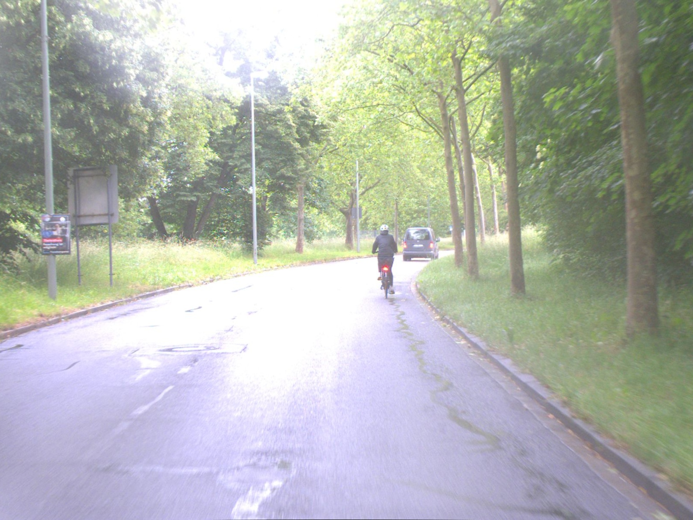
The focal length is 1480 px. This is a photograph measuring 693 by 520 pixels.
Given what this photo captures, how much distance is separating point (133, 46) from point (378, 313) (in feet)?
38.5

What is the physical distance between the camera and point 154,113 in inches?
1527

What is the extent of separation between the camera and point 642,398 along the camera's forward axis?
11.7 metres

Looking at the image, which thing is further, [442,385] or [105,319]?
[105,319]

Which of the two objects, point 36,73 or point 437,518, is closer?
point 437,518

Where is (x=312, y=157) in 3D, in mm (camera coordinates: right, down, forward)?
(-1744, -5355, 77579)

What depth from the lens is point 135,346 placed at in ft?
68.5

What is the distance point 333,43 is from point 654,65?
2878cm

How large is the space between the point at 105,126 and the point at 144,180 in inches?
116

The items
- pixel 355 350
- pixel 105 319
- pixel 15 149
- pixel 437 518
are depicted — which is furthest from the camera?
pixel 15 149

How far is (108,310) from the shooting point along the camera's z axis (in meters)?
31.2

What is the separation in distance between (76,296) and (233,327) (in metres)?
9.56

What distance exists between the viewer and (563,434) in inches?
462

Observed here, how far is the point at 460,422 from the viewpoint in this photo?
1251 centimetres

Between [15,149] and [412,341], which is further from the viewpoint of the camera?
[15,149]

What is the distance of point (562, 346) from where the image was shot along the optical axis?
17572 millimetres

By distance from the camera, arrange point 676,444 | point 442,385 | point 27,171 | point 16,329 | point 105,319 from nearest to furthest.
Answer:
point 676,444
point 442,385
point 16,329
point 105,319
point 27,171

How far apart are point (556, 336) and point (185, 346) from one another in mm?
5206

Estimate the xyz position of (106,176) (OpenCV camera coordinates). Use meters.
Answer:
(-6.23, -2.16, 38.49)

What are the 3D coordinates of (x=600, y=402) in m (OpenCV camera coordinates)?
(1.99, 1.11, 11.69)

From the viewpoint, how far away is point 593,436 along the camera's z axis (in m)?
10.9

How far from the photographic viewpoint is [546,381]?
14.5 meters

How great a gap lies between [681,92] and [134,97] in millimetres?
22281
